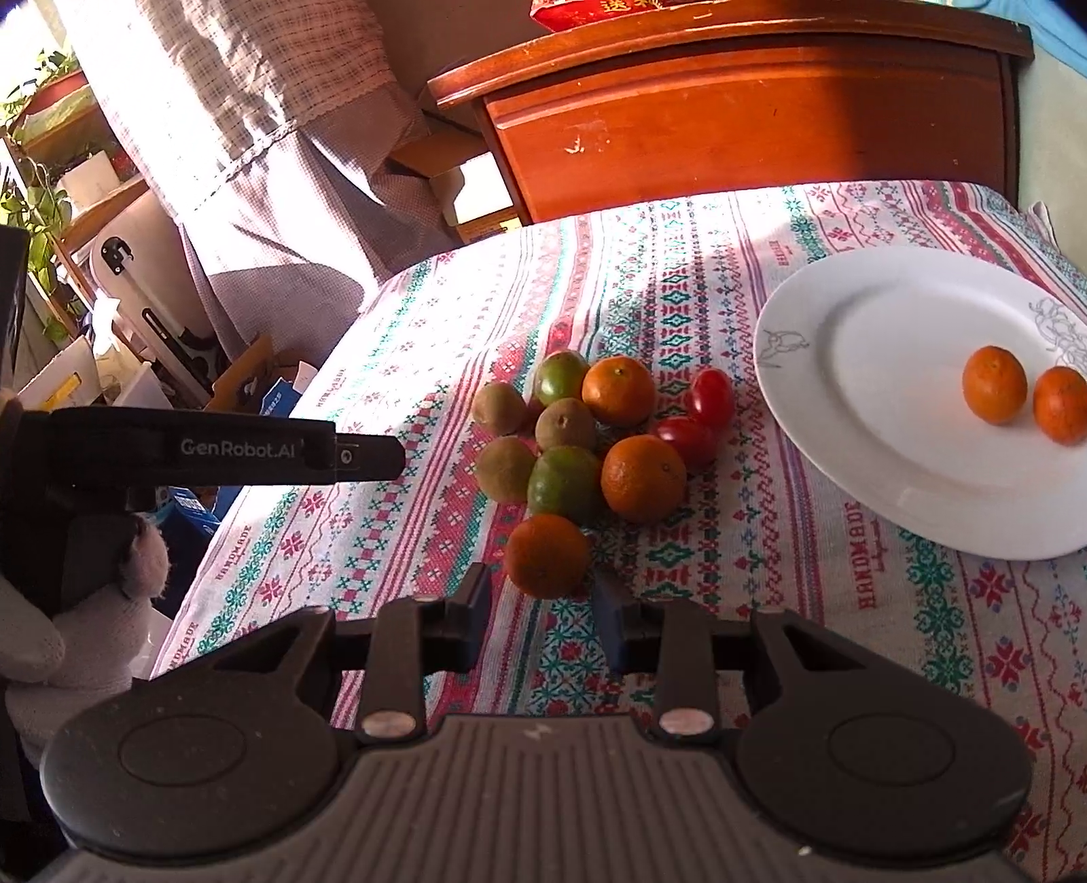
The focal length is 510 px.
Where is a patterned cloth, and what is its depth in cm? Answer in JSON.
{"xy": [670, 283], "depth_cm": 28.0}
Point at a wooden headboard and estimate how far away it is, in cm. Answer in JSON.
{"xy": [722, 93], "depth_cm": 28.1}
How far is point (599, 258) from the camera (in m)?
0.342
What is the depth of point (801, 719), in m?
0.052
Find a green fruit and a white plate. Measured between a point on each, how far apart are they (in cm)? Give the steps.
Green fruit: pixel (564, 482), depth: about 18.7 cm
White plate: pixel (866, 341), depth: about 20.0 cm
Offset in the image plane: about 16.0 cm
Depth offset = 20.0 - 18.7 = 1.3 cm
Straight-line distance = sqrt(offset in the image plane^2 + depth offset^2) = sqrt(16.0^2 + 1.3^2) = 16.1 cm
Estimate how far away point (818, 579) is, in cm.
14.6
